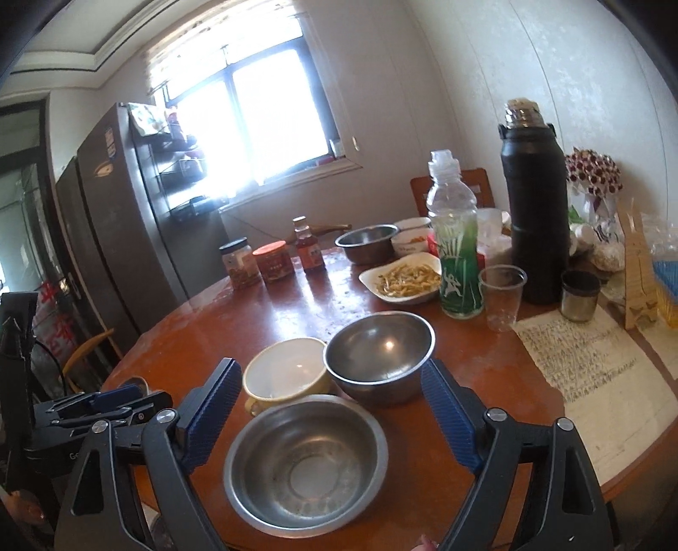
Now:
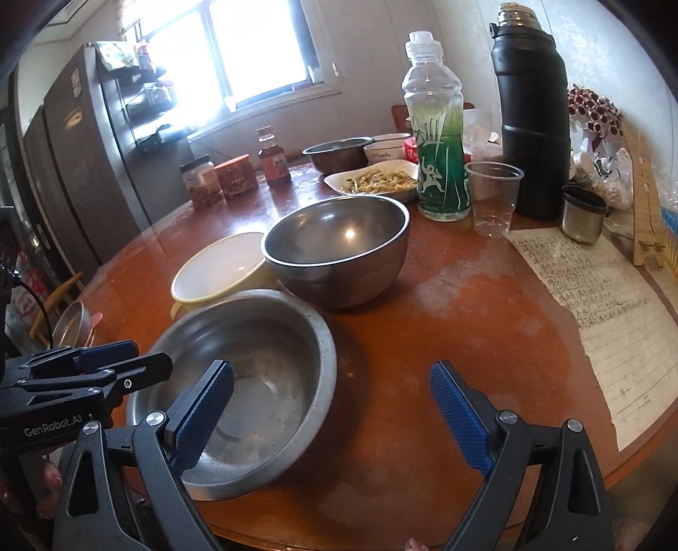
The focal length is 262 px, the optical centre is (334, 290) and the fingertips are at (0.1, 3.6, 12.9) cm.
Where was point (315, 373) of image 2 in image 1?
[373, 456]
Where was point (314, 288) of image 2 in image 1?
[367, 396]
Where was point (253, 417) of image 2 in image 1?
[323, 484]
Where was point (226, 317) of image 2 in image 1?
[297, 414]
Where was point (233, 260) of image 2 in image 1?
[292, 359]
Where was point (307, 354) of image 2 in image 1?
[363, 442]
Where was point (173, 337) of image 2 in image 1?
[254, 428]
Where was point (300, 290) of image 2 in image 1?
[356, 397]
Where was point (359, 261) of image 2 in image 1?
[401, 380]
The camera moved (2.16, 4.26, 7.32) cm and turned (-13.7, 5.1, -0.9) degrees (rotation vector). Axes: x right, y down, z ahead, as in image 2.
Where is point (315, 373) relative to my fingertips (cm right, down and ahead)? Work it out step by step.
Same point in image 1: (373, 456)
Lens distortion: too large to triangulate
Depth ≈ 13.8 cm
Right of the camera = (x − centre x) × depth / focal length = (315 − 334) × 13.8 / 262 = -1.0 cm
Down from the camera = (y − centre y) × depth / focal length = (373 − 290) × 13.8 / 262 = 4.4 cm
From the fingertips = (right, down, depth) − fingertips = (-1.0, 4.4, 13.8) − (0.1, 3.6, 12.9) = (-1.1, 0.8, 0.9) cm
Would closing now pinch that exact spot? maybe
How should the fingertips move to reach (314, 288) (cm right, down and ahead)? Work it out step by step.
Same point in image 1: (367, 396)
Lens distortion: too large to triangulate
Depth ≈ 17.3 cm
Right of the camera = (x − centre x) × depth / focal length = (314 − 334) × 17.3 / 262 = -1.3 cm
Down from the camera = (y − centre y) × depth / focal length = (288 − 290) × 17.3 / 262 = -0.1 cm
From the fingertips = (right, down, depth) − fingertips = (-1.3, -0.1, 17.3) − (0.1, 3.6, 12.9) = (-1.4, -3.7, 4.4) cm
Would closing now pinch that exact spot? no
